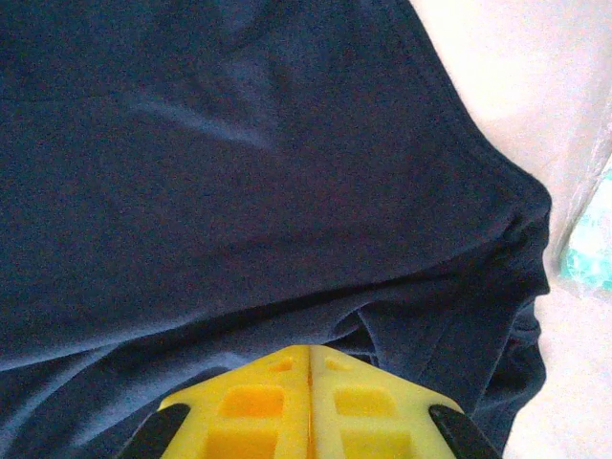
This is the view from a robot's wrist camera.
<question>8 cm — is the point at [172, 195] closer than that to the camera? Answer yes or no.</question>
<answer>No</answer>
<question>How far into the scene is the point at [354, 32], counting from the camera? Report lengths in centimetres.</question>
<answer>About 15.6 cm</answer>
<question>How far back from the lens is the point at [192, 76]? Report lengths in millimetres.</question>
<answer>About 159 mm</answer>
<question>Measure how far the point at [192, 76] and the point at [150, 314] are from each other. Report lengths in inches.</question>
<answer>About 4.5 in</answer>
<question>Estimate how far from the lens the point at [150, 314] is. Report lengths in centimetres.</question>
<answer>About 18.5 cm</answer>
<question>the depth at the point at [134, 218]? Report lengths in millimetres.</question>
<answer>About 177 mm</answer>
